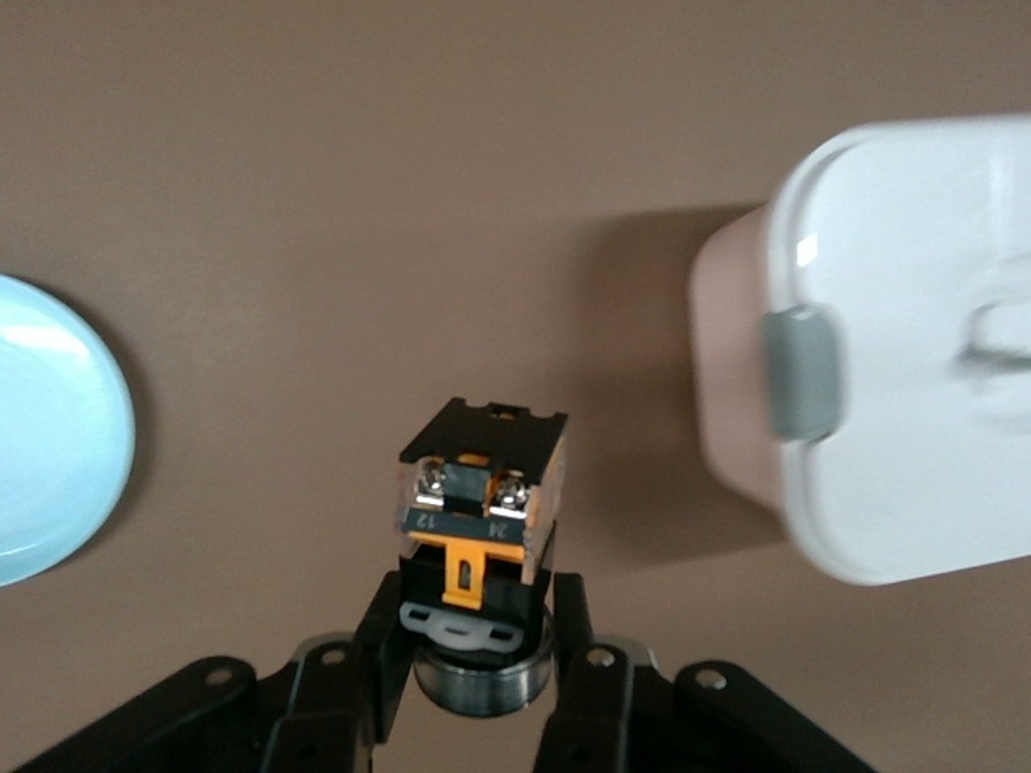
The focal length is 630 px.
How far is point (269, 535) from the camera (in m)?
0.402
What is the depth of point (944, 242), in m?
0.313
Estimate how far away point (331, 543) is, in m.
0.410
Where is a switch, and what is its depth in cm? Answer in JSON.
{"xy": [479, 516], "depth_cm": 12.0}
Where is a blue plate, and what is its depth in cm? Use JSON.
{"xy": [50, 427], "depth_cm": 36.6}
